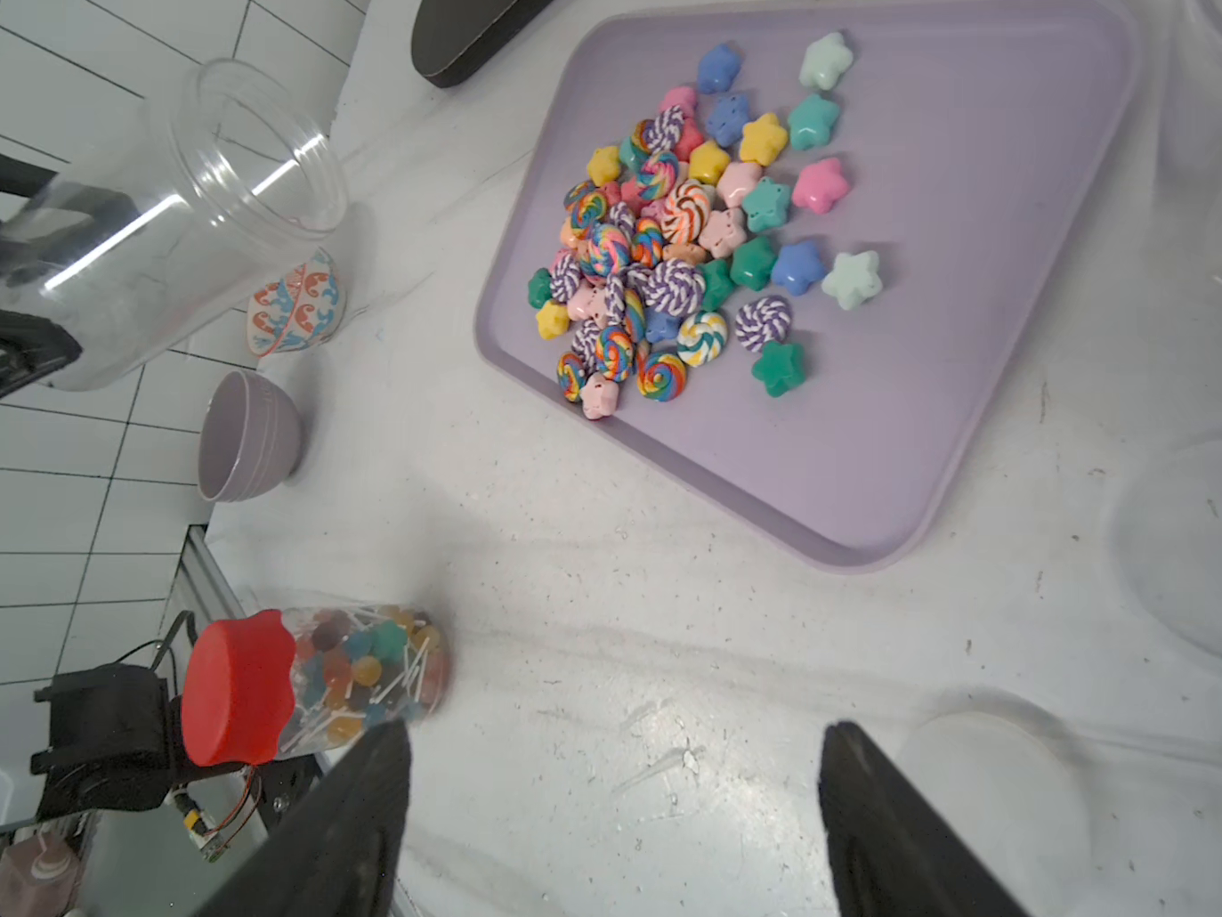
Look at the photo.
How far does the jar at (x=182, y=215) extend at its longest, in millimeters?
98 millimeters
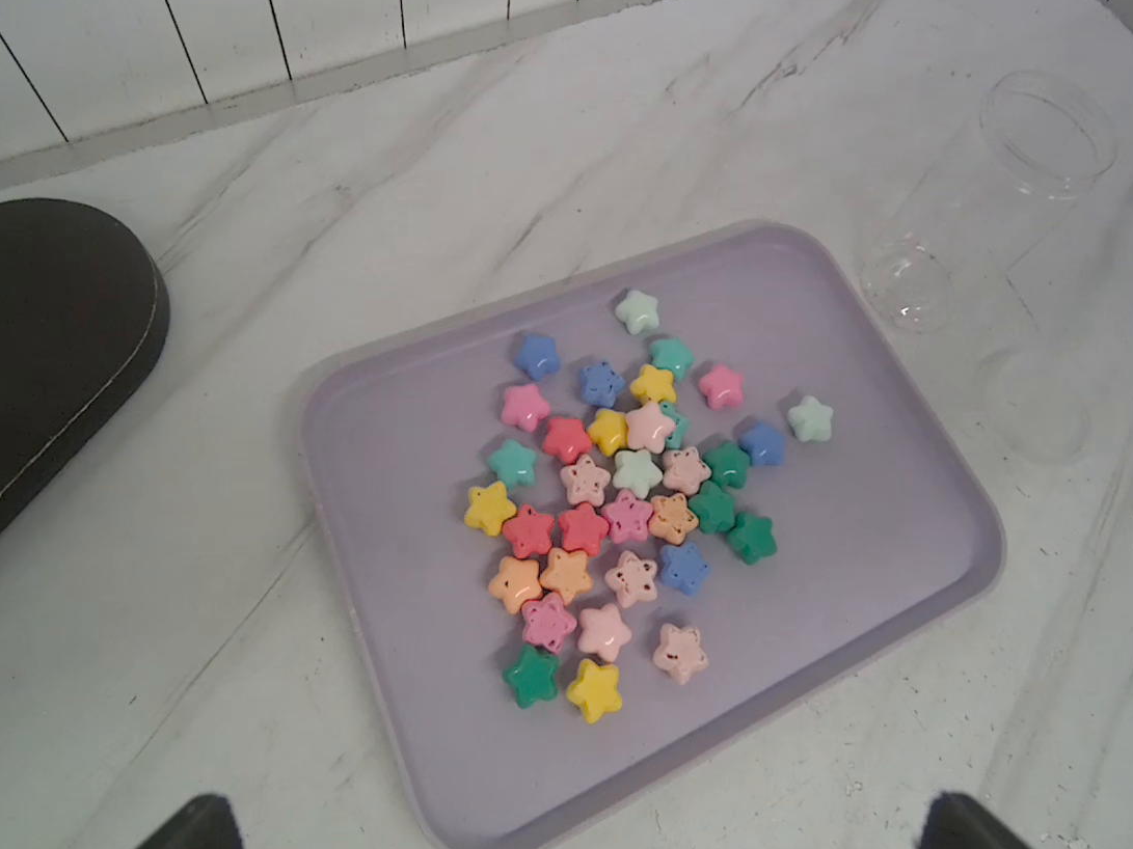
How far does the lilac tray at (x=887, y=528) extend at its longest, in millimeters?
307 millimeters
